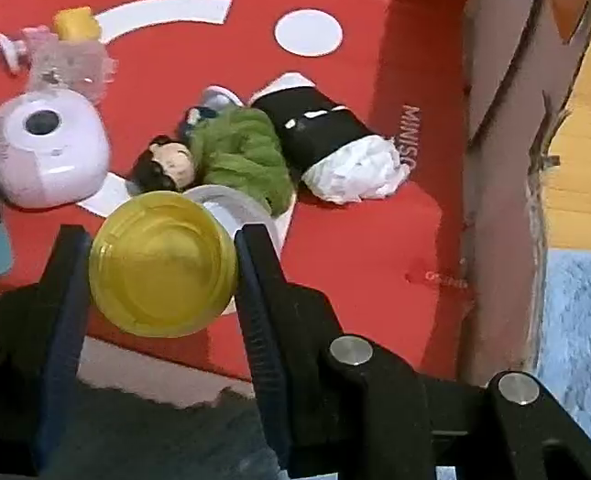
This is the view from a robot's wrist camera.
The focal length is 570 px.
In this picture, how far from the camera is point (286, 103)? Estimated at 20.3 centimeters.
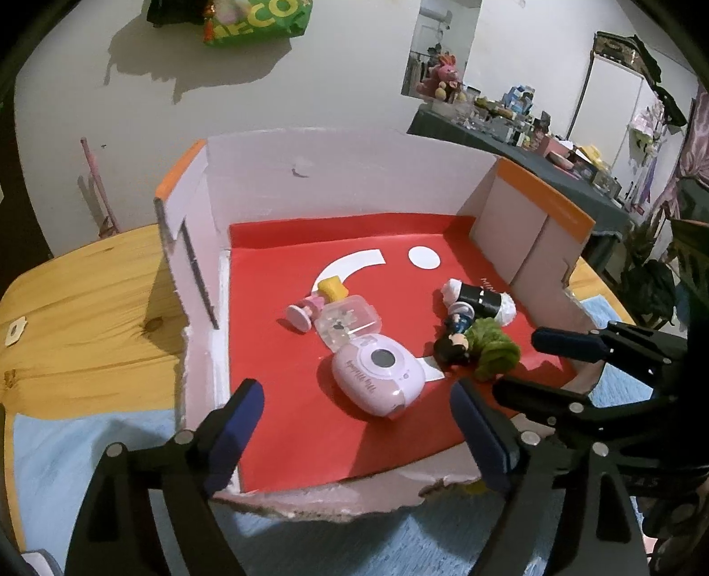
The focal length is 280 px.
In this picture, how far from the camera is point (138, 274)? Estimated at 20.5 centimeters.
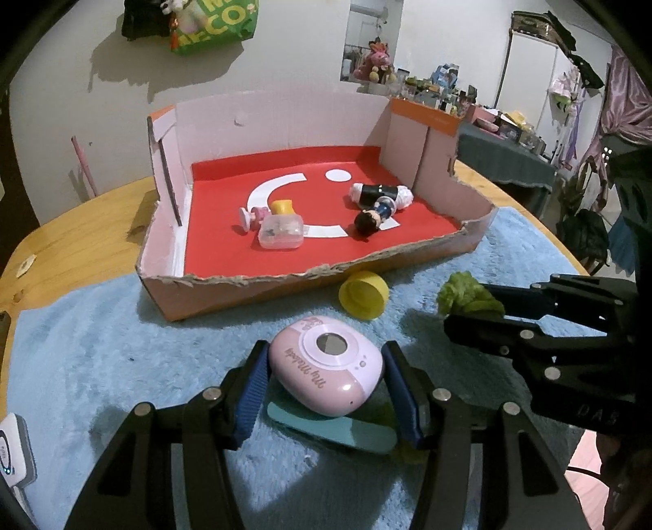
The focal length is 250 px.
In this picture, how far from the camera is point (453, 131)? Estimated at 19.0 centimeters.
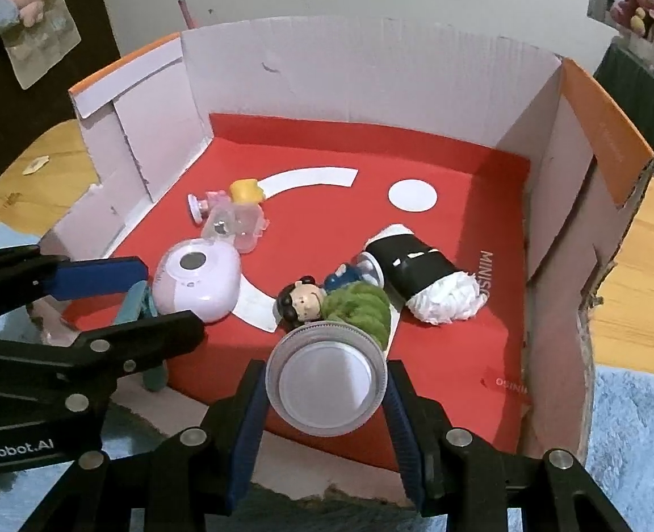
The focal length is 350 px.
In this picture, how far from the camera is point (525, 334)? Estimated at 14.9 centimeters.
